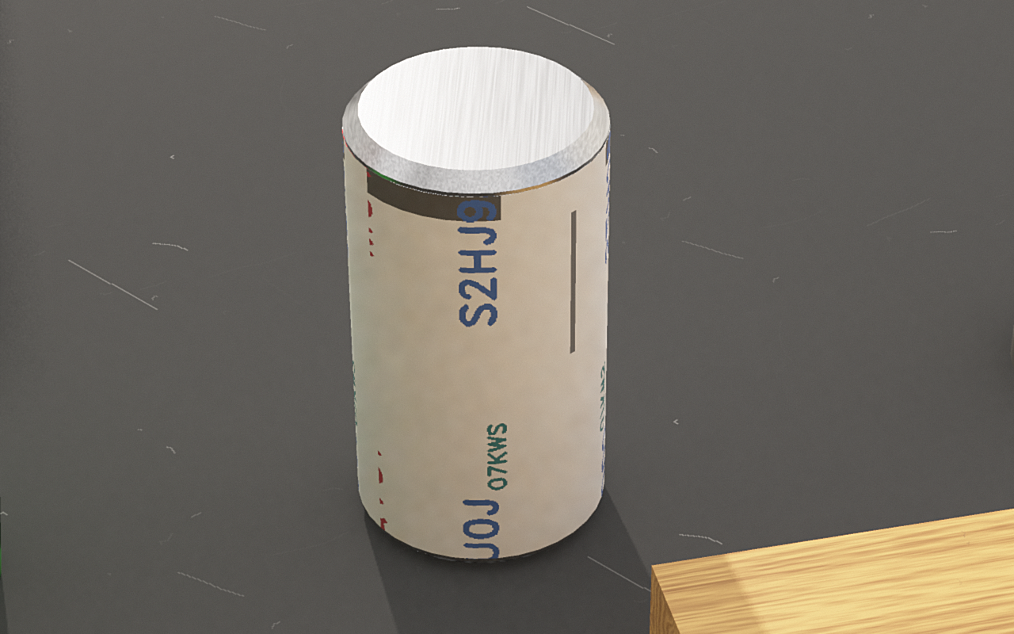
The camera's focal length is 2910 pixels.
| deeper object, the can at pixel column 478, row 300 vs pixel column 610, row 293 | pixel column 610, row 293 |
| pixel column 327, row 133 range from camera (cm) | 93.5 |
| pixel column 615, row 192 depth (cm) | 90.6 |
| d(pixel column 749, row 433, pixel column 615, row 192) (cm) | 12.7 |
| pixel column 234, row 552 depth (from camera) (cm) | 76.6 |
| pixel column 749, row 433 distance to camera (cm) | 80.6 |
